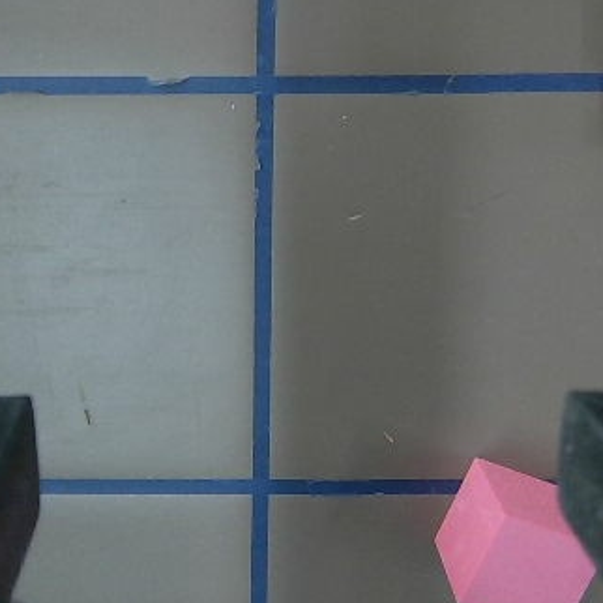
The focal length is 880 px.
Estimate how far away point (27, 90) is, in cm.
47.4
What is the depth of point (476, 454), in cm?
51.4
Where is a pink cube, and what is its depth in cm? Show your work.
Position in the image: (515, 562)
Edge pixels: (444, 521), (591, 577)
Size in pixels = √((591 − 444)² + (577 − 521)²) = 157 px
Real size ≈ 8.6 cm
Depth = focal length × real size ÷ size in pixels = 880 × 8.6 ÷ 157 = 48.2 cm
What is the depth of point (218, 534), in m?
0.527
